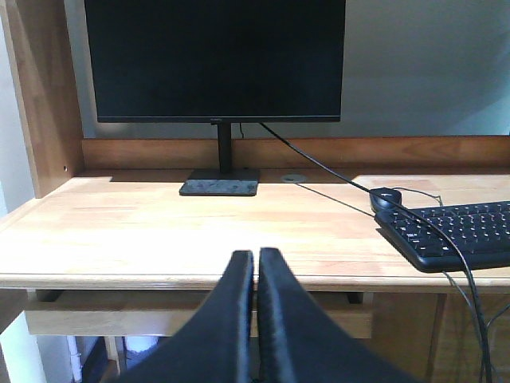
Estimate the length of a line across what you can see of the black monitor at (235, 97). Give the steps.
Physical size ≈ 54.0 cm
Opposite edges: (95, 97), (340, 97)
Apparent size = 340 - 95 = 245 px
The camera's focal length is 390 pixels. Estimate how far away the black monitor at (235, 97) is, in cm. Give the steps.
Depth = focal length · physical size / apparent size = 390 · 54.0 / 245 = 86.0 cm
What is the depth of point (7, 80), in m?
0.796
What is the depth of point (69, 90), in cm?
98.4
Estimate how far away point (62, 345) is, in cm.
109.3
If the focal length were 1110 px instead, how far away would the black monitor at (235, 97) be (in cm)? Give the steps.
Depth = focal length · physical size / apparent size = 1110 · 54.0 / 245 = 244.7 cm
